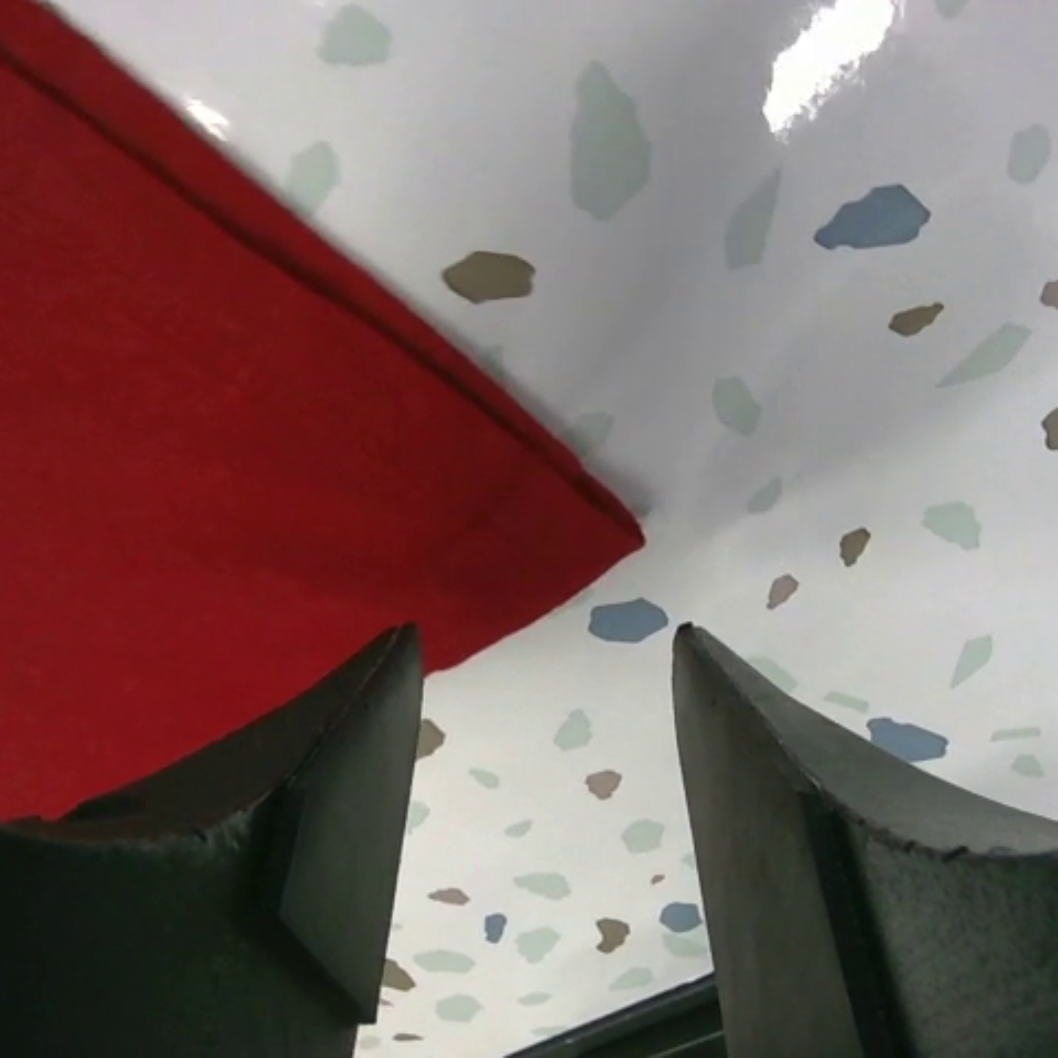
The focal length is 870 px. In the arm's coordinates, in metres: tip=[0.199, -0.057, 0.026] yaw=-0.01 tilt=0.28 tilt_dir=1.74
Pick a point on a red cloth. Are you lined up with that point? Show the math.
Red cloth: at (150, 452)
Spot straight below the gripper: (551, 572)
Error right in the image ≈ -0.072 m
Error up in the image ≈ 0.025 m
Image right, in the arm's axes = (cos(yaw), sin(yaw)) = (cos(-0.01), sin(-0.01)) = (1.000, -0.010)
Image up, in the arm's axes = (-sin(yaw), cos(yaw)) = (0.010, 1.000)
Move = error right × image right + error up × image up = -0.072 × (1.000, -0.010) + 0.025 × (0.010, 1.000) = (-0.072, 0.026) m
Goal = tip + move = (0.199, -0.057) + (-0.072, 0.026) = (0.127, -0.031) m
Distance to move = √((-0.072)² + 0.026²) = 0.077 m
Lined up (within 0.02 m)? 0.077 ≥ 0.02, so no
